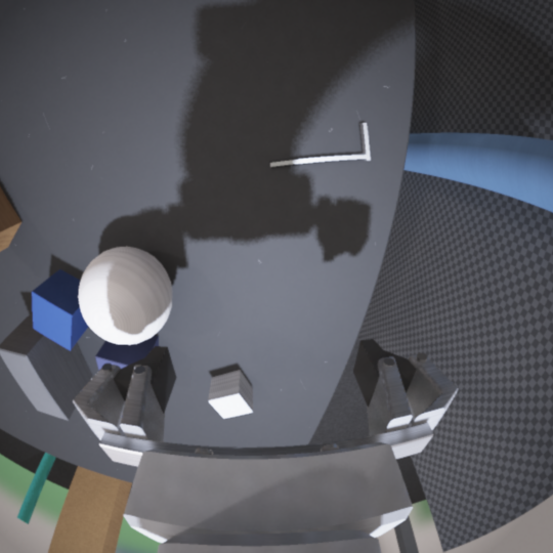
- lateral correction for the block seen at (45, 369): left 16.5 cm
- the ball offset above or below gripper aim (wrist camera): up 2.2 cm
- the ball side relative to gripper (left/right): left
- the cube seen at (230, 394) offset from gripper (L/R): left 2.2 cm
